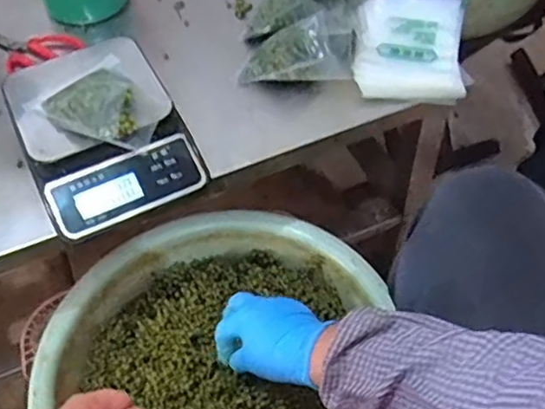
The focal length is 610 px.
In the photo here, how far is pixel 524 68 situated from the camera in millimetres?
1316

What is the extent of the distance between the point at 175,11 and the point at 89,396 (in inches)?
21.59

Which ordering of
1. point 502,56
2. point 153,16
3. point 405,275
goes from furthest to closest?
point 502,56 > point 153,16 > point 405,275

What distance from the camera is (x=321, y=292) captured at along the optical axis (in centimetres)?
70.0

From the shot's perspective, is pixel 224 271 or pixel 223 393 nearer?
pixel 223 393

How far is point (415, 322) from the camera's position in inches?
18.04

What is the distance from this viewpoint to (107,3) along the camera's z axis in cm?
78.9

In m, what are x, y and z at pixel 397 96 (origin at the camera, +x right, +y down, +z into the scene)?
(0.131, -0.112, 0.654)

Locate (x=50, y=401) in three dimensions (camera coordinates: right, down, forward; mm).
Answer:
(-225, 201, 612)

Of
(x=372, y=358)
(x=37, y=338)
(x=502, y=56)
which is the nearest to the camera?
(x=372, y=358)

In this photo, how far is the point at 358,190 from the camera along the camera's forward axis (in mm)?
1166

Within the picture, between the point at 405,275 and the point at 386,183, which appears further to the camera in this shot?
the point at 386,183

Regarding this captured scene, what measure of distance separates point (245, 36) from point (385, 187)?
311mm

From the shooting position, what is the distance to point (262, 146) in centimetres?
65.8

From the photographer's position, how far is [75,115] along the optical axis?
0.572 metres

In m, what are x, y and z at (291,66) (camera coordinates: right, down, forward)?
(0.020, -0.145, 0.664)

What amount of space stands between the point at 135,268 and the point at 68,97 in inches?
8.66

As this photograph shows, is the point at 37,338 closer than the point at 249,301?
No

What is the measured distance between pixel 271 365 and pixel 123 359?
0.207 m

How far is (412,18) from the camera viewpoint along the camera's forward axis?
718 mm

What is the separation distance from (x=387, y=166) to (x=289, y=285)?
29.4cm

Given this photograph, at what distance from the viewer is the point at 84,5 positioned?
2.569ft

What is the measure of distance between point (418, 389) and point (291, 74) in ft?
1.263
